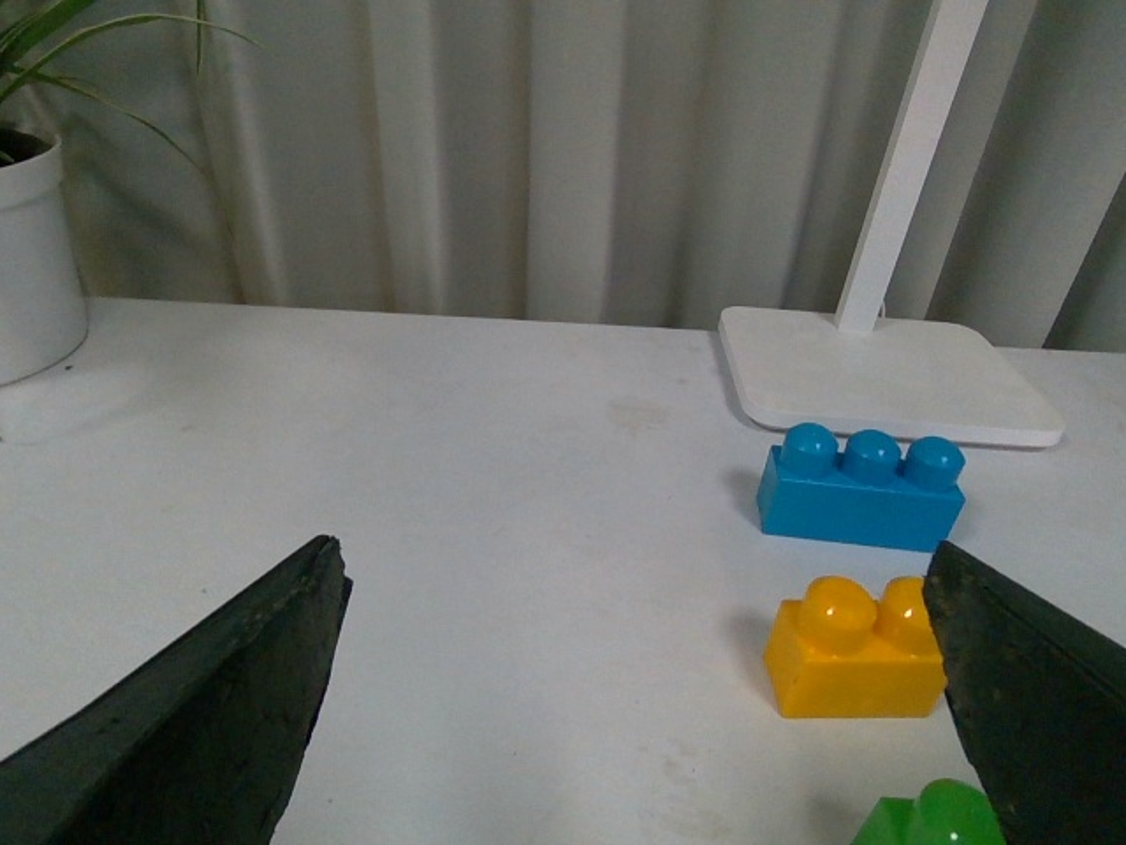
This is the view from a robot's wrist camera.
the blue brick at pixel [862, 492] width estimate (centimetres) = 6.3
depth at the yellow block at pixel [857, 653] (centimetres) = 27.3
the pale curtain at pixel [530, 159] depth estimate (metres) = 0.603
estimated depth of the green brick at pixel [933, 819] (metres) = 0.207
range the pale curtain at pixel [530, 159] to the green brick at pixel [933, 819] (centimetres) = 54.6
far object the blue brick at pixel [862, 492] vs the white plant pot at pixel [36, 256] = white plant pot
